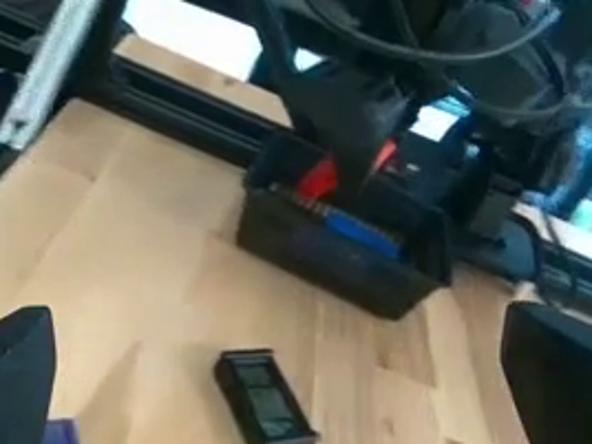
the spot at [74, 237] depth from viewpoint - 17 in.
camera depth of the spot at [365, 427] - 17 in.
camera range gap the spot at [531, 182] over the spot at [217, 248] - 4 in.
range to the spot at [286, 423] - 15 in.
